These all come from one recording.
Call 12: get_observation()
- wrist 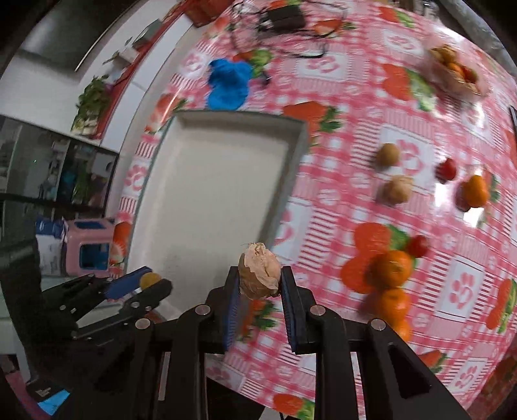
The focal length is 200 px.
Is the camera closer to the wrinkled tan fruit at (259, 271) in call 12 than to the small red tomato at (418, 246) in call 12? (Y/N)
Y

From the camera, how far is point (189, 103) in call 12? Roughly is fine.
About 11 inches from the camera.

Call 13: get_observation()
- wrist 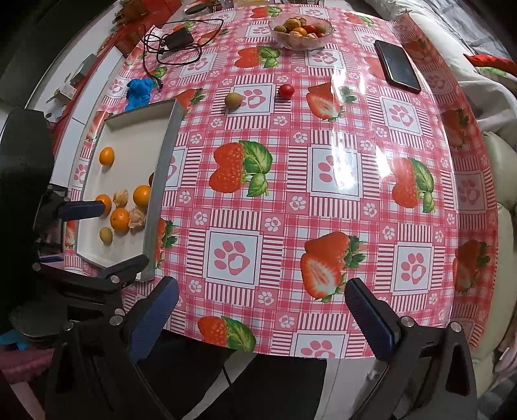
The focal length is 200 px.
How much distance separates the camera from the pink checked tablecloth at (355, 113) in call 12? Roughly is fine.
8 inches or so.

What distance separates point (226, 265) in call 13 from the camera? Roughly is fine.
It's about 10 inches away.

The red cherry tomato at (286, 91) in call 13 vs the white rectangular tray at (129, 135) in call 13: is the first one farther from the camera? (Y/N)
N

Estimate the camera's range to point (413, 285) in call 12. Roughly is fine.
That's 6 inches.

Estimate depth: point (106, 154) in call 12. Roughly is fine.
42 inches, roughly.

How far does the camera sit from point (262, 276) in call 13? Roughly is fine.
Looks like 9 inches.

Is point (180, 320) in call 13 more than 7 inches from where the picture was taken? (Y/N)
Y

